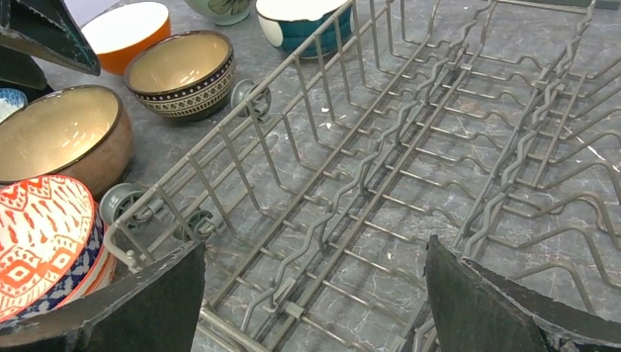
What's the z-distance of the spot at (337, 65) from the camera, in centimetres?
48.3 cm
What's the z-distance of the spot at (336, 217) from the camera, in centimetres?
33.7 cm
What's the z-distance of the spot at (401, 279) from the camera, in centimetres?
28.9 cm
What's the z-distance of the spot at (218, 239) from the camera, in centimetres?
34.4 cm
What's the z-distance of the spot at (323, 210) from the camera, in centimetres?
34.4 cm
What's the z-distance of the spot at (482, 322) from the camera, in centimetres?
9.5 cm
